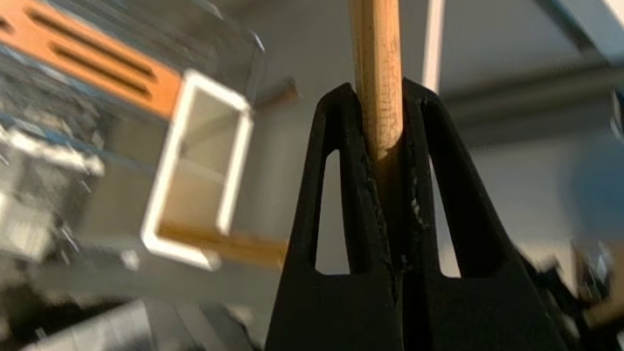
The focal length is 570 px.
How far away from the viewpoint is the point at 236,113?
56.4 centimetres

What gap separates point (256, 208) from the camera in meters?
0.523

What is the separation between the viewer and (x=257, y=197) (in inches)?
20.93

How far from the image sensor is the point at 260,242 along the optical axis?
48.4 cm

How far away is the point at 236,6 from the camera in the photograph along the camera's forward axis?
0.688m

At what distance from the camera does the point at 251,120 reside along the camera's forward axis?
575 mm

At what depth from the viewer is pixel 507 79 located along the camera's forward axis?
774mm

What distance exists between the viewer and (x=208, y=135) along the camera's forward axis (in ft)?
1.799

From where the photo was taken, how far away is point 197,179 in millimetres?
533
